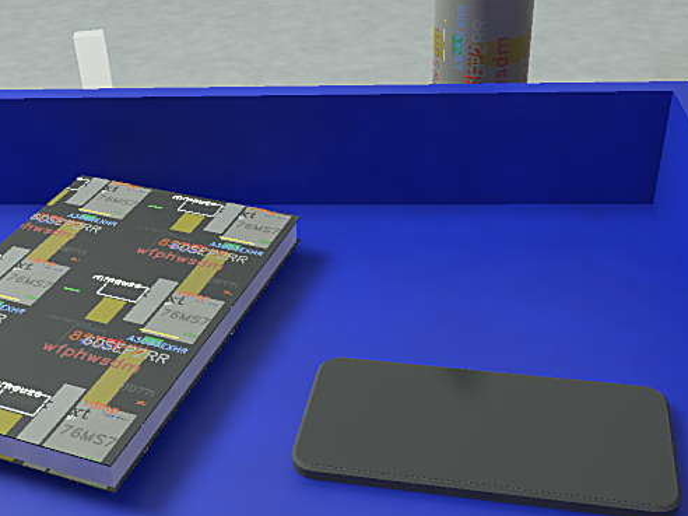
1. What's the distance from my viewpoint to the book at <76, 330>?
Approx. 45.3 cm
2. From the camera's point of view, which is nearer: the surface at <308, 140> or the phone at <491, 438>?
The phone at <491, 438>
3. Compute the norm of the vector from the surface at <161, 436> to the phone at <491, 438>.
Approx. 14.4 cm
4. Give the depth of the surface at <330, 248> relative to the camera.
Approx. 55.9 cm
